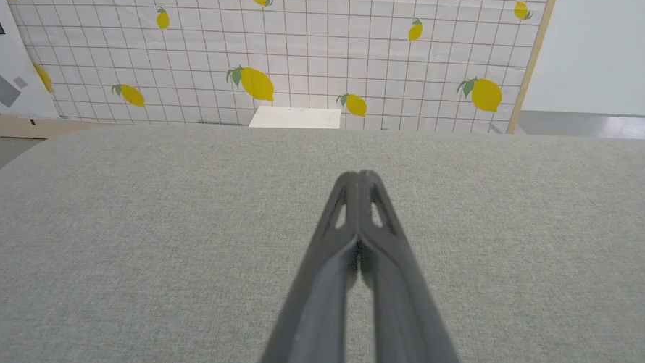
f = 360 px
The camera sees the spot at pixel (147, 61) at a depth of 0.909 meters.
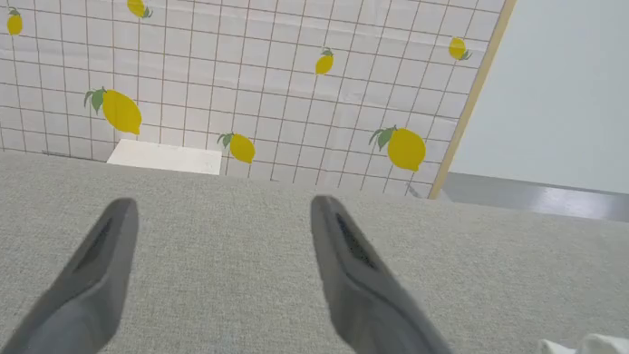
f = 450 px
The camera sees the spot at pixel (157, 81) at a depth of 0.842 meters.
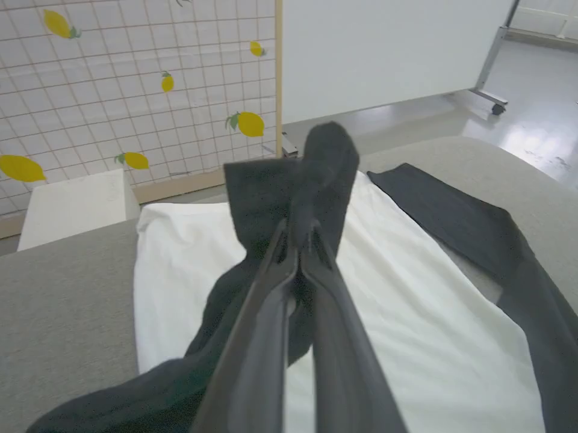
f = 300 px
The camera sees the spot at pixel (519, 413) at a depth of 0.241 meters.
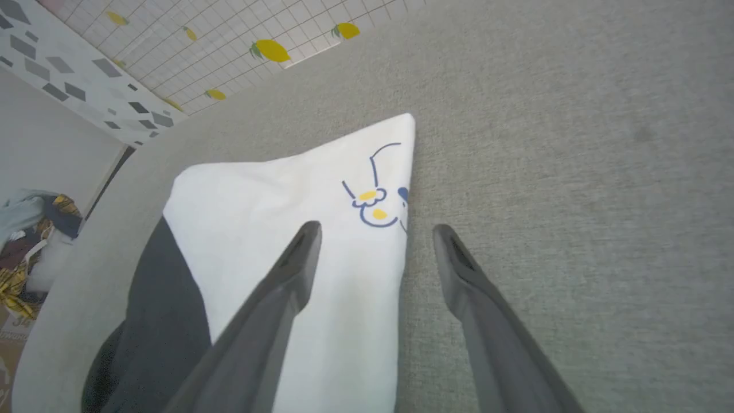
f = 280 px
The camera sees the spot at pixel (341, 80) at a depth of 0.277 meters.
